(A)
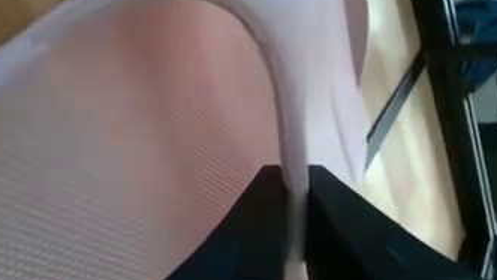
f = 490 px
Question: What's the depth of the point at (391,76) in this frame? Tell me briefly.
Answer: 27.9 centimetres, roughly.

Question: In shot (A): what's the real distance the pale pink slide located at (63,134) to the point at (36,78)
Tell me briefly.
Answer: 1.6 centimetres or so.

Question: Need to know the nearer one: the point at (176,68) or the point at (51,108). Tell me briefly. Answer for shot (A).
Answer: the point at (51,108)

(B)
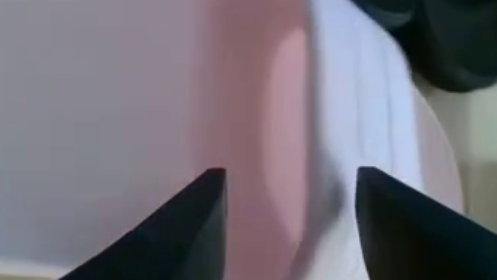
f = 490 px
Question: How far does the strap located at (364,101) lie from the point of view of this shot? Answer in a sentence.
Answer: It's 12.7 centimetres away.

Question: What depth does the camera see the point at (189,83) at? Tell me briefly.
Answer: Estimated at 13.6 centimetres.

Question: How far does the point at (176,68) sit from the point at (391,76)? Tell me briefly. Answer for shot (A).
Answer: ~16.9 centimetres

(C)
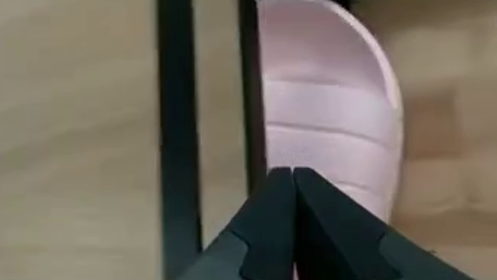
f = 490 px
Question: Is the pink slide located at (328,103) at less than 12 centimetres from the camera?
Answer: no

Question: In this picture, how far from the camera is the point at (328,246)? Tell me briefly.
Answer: Around 7.5 centimetres.

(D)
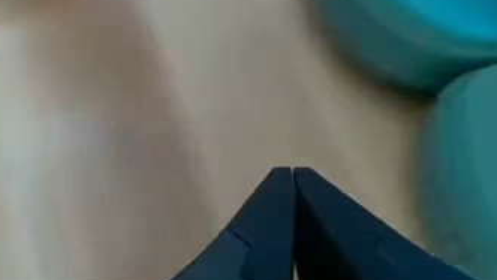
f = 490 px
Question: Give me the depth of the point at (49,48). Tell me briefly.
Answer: 15.8 centimetres, roughly.

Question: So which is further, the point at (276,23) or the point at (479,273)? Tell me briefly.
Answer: The point at (276,23), by depth.

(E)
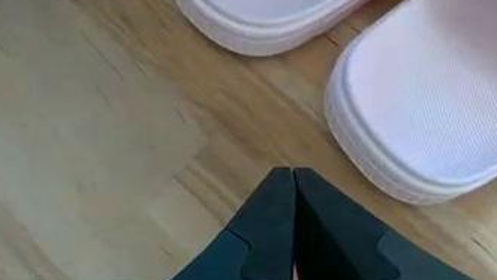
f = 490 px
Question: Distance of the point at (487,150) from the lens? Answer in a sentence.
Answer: It's 18.8 centimetres away.

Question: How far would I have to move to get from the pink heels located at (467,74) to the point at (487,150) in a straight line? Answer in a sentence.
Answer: They're about 3.4 centimetres apart.

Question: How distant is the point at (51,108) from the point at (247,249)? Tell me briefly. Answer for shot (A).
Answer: About 7.7 centimetres apart.

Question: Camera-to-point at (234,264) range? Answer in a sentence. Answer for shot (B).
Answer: The point at (234,264) sits about 11.9 centimetres away.

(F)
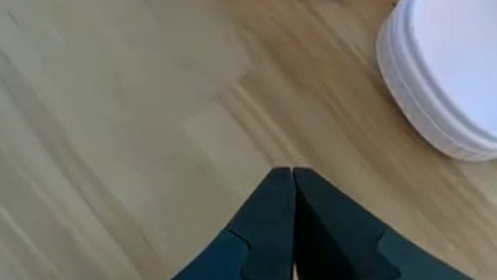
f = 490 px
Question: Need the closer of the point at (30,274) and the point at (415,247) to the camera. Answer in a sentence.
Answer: The point at (415,247) is nearer.

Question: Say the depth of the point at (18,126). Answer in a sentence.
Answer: Its depth is about 18.0 centimetres.

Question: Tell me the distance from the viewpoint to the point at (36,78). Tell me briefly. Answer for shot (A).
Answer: 11.9 centimetres.

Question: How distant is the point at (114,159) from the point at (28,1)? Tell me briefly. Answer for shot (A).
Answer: Around 4.8 centimetres, point to point.

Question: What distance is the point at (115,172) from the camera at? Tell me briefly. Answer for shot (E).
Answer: Maybe 20.0 centimetres.

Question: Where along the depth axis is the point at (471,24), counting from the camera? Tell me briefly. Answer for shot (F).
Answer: Around 18.9 centimetres.

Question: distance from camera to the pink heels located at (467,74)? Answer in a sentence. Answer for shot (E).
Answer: The depth is 20.2 centimetres.

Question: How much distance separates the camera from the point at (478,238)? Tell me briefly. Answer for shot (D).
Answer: Approximately 13.0 centimetres.

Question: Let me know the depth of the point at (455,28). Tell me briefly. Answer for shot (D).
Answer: Around 14.9 centimetres.

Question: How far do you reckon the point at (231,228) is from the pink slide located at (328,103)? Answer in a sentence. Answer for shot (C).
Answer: I get 20.2 centimetres.

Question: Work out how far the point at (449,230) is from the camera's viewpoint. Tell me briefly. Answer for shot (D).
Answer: Depth: 13.8 centimetres.

